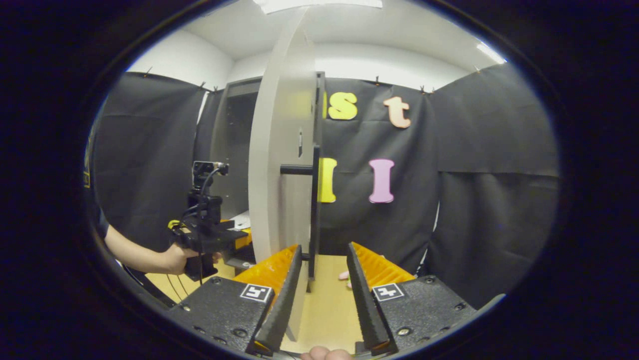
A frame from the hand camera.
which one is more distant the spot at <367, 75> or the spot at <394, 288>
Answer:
the spot at <367, 75>
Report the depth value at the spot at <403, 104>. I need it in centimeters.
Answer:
roughly 70.3cm
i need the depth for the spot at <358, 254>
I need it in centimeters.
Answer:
roughly 10.8cm
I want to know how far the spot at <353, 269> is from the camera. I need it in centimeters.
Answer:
roughly 9.5cm
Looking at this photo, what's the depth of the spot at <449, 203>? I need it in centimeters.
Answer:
roughly 62.4cm
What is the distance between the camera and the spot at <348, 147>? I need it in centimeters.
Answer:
roughly 73.6cm
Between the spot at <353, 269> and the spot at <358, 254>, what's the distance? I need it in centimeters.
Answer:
roughly 1.6cm
